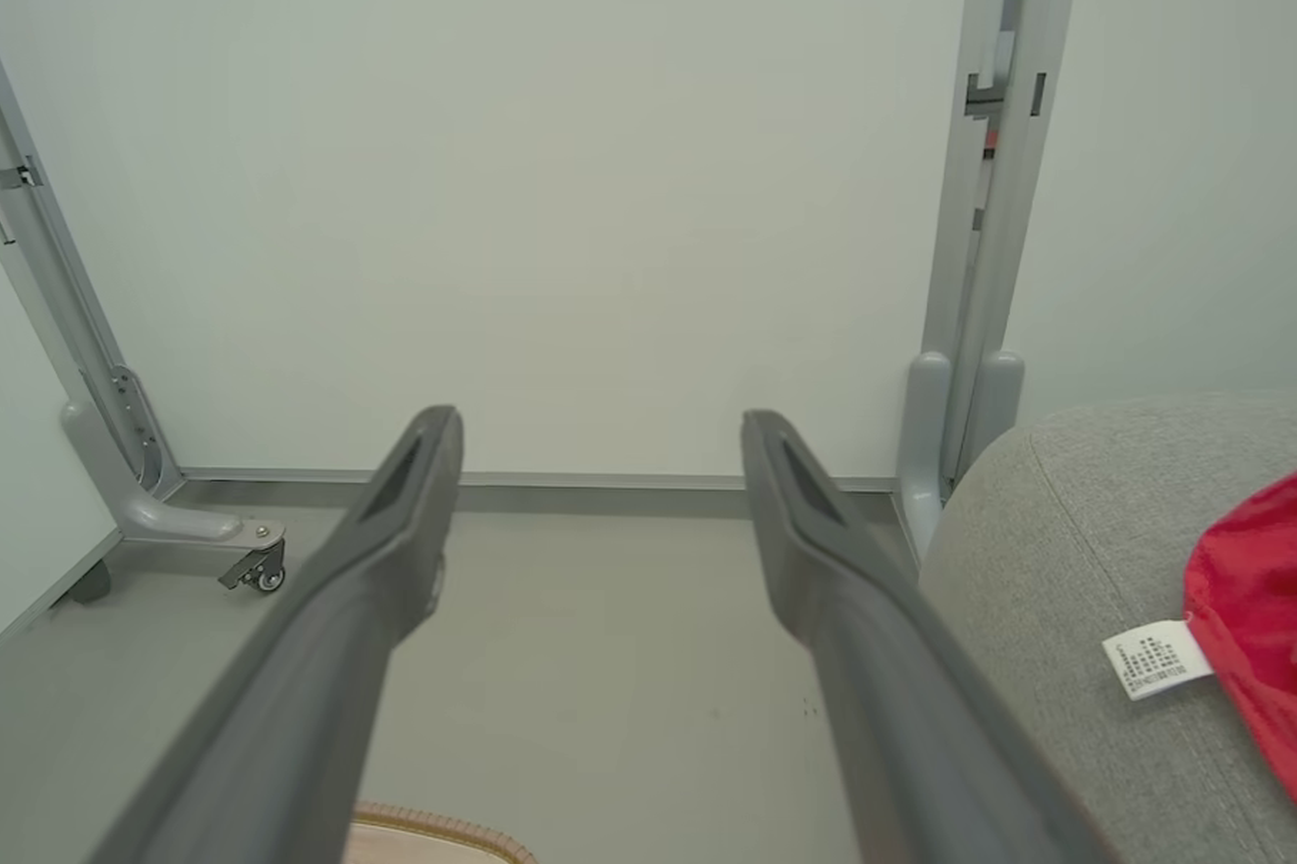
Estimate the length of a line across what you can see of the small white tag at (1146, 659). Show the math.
Real size: about 2.9 cm
Endpoints: (1116, 671), (1195, 642)
Apparent size = sqrt((1195 - 1116)^2 + (671 - 642)^2) = 84 px
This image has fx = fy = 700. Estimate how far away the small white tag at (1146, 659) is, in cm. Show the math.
Distance = focal length * real size / apparent size = 700 * 2.9 / 84 = 24.2 cm
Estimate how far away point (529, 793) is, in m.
0.556
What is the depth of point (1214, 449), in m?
0.337
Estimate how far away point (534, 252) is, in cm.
69.6
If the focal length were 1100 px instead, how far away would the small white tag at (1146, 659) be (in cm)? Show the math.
Distance = focal length * real size / apparent size = 1100 * 2.9 / 84 = 38.0 cm
